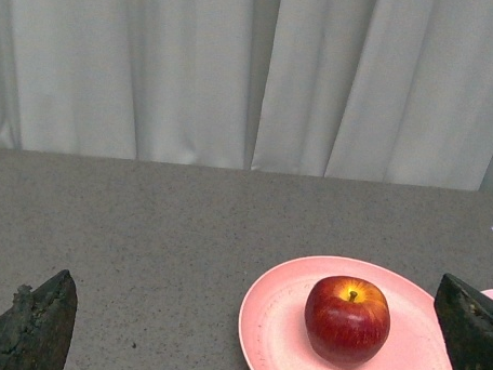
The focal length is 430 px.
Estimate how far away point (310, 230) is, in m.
0.61
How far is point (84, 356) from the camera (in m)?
0.41
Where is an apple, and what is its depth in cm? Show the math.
Position in the image: (346, 308)
Opposite edges: (347, 276), (347, 367)
Span in pixels = 367 − 276 = 91 px
True span ≈ 8.3 cm
Distance from the camera = focal length × true span / span in pixels = 430 × 8.3 / 91 = 39.2 cm
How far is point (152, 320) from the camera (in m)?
0.46
